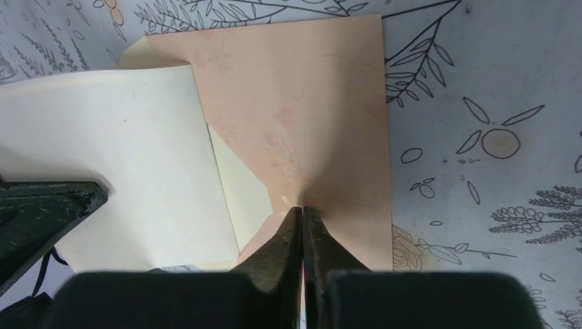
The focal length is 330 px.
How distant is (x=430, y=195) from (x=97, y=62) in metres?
0.189

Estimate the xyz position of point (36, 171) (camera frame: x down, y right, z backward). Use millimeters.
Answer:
(3, -120, -160)

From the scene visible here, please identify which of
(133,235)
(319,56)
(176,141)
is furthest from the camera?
(133,235)

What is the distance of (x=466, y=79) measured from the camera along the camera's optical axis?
3.31 inches

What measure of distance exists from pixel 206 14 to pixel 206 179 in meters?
0.083

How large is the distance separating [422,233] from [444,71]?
59 millimetres

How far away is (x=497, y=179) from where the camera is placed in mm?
92

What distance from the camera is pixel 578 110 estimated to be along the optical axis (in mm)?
73

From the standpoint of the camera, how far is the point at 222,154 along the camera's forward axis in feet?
0.541

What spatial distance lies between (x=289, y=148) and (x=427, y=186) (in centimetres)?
5.5

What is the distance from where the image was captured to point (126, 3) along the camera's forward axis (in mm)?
150

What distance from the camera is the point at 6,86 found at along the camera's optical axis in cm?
14.0

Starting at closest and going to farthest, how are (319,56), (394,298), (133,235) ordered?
(394,298) → (319,56) → (133,235)

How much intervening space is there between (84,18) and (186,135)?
8.5 cm

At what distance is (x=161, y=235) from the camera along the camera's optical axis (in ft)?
0.649

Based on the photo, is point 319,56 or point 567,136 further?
point 319,56

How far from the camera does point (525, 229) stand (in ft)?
0.311

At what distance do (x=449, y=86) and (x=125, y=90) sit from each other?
130 mm

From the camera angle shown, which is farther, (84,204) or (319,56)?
(84,204)

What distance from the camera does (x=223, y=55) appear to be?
13.0 cm

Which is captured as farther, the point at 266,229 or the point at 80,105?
the point at 266,229

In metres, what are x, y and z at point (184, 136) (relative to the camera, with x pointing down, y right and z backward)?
(-0.013, -0.051, -0.161)

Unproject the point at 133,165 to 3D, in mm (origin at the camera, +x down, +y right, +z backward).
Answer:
(0, -78, -169)
